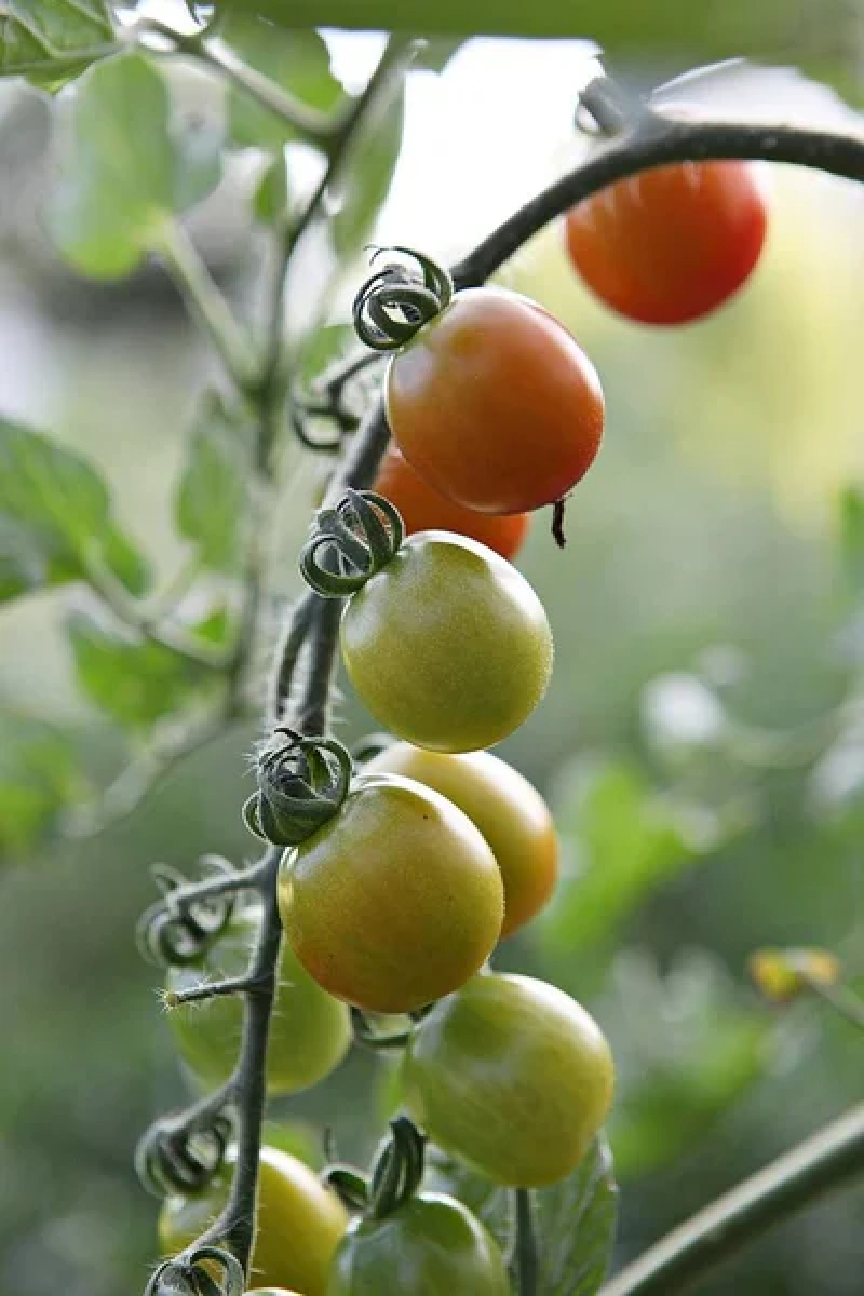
Input: how wide would u say the red ripe tomato @ 495,402 is
A: 4.4 centimeters
B: 2.7 centimeters
Output: B
Input: Can the hand, opened 4 centimeters, get around the tomato leaf @ 126,169?
A: No
B: Yes
Output: B
Input: Do you know how wide the yellow-green tomato @ 392,897 is?
A: 6.0 centimeters
B: 0.6 centimeters
C: 1.3 centimeters
D: 2.8 centimeters
Output: D
